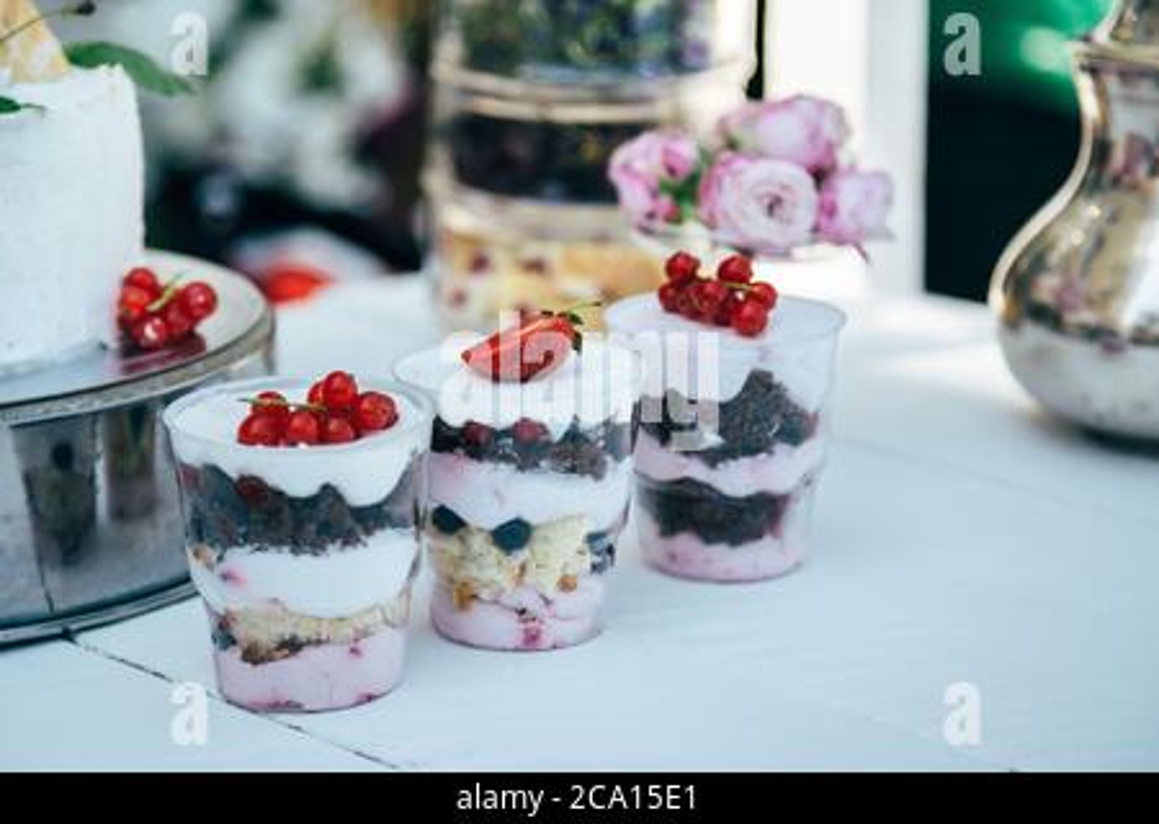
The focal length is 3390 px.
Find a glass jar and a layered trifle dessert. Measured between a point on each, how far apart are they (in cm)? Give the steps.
Glass jar: pixel (562, 130), depth ≈ 142.0 cm
Layered trifle dessert: pixel (526, 480), depth ≈ 106.5 cm
Gap across the image ≈ 14.0 cm
Depth gap = 142.0 - 106.5 = 35.5 cm
Straight-line distance = sqrt(gap across the image^2 + depth gap^2) = sqrt(14.0^2 + 35.5^2) = 38.2 cm
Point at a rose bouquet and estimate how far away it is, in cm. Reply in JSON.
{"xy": [755, 181], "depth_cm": 119.7}
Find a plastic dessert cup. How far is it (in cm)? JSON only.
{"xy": [300, 549], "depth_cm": 102.3}
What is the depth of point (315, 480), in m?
1.02
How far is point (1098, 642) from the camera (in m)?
1.11
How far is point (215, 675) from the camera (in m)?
1.08
